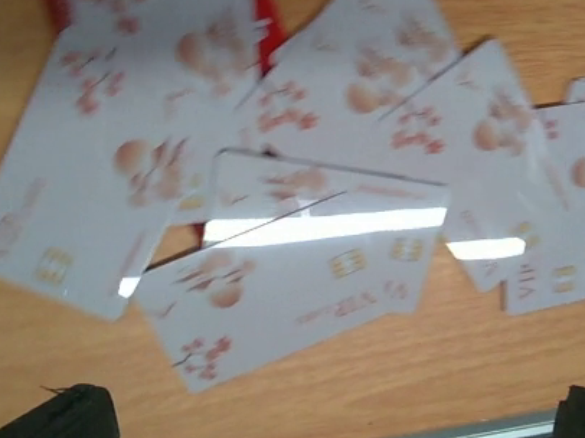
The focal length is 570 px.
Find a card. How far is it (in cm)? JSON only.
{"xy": [275, 288], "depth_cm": 21.0}
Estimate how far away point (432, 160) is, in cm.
20.8
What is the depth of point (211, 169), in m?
0.19
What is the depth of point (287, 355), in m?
0.22
